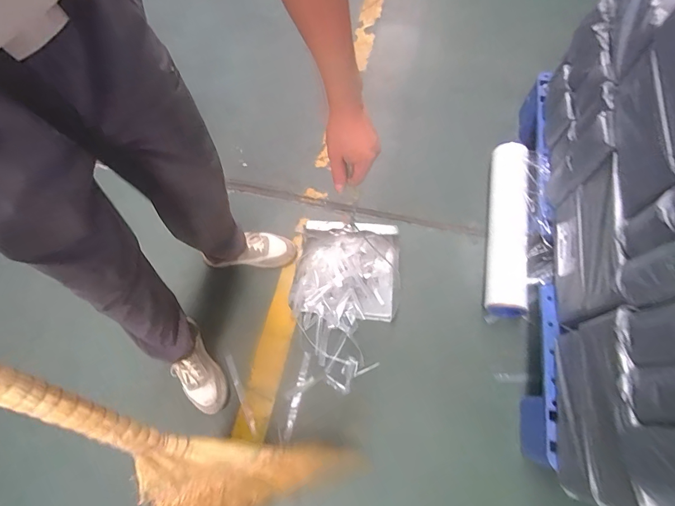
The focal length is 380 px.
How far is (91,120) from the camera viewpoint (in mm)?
459

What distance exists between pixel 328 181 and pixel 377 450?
78.7 centimetres

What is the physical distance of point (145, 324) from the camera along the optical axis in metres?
0.764

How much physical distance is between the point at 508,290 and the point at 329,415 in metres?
0.582

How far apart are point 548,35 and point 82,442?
7.348 feet

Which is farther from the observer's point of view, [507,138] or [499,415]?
[507,138]

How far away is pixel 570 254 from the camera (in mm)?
870

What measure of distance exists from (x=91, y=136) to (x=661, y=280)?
2.687ft

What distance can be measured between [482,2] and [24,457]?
2.409 meters

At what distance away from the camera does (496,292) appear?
102.0cm

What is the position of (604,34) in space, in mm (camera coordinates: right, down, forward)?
(584, -478, 838)

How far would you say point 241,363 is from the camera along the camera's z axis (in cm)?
102.4

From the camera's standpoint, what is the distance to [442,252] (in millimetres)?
1102

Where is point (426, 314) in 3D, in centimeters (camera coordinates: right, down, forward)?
(25.3, 17.5, 108.6)

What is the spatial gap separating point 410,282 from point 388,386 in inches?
11.73

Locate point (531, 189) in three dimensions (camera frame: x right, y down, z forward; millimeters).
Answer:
(531, -174, 1047)

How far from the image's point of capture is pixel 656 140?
64.8 centimetres

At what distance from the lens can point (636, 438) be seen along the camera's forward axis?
1.889 feet

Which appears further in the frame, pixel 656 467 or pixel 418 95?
pixel 418 95

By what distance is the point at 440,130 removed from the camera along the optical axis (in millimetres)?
1409

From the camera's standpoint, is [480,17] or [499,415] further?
[480,17]

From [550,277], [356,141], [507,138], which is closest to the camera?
[356,141]

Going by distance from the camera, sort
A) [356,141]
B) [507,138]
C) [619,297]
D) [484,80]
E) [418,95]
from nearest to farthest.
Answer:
[356,141], [619,297], [507,138], [484,80], [418,95]
